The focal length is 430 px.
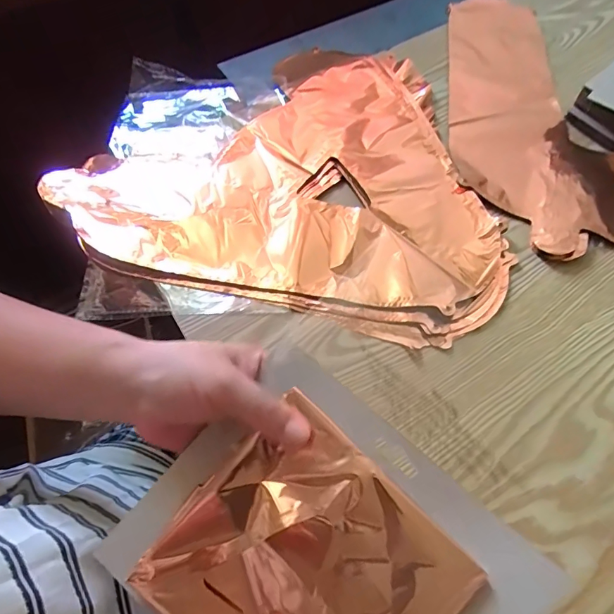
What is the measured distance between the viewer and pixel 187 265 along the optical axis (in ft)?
1.287

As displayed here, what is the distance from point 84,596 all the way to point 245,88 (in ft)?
1.623

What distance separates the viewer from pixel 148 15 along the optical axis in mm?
813

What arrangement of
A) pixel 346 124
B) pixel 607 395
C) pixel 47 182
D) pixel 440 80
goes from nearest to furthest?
pixel 607 395, pixel 47 182, pixel 346 124, pixel 440 80

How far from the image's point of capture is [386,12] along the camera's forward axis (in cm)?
64.8

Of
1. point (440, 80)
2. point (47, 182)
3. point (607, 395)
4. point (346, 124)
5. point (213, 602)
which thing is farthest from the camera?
point (440, 80)

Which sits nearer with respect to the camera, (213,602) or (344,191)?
(213,602)

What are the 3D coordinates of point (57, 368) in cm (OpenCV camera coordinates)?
(-15.1, 3.7, 26.1)

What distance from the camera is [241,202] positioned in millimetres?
430

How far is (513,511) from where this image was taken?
316mm

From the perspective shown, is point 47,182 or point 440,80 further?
point 440,80

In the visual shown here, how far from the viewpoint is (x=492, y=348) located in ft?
1.233

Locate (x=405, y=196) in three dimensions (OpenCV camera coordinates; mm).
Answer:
(100, -113, 445)

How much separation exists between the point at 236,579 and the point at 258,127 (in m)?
0.420

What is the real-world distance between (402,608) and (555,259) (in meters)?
0.339

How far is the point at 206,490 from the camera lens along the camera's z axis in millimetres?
249

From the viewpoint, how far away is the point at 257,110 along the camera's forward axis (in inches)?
19.61

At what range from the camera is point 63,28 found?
2.604ft

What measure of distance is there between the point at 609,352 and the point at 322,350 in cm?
24.9

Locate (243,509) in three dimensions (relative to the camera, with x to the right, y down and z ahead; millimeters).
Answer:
(-35, 112, 240)

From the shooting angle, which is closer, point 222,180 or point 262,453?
point 262,453

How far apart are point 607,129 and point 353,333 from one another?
387mm

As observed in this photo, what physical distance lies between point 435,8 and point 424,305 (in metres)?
0.561
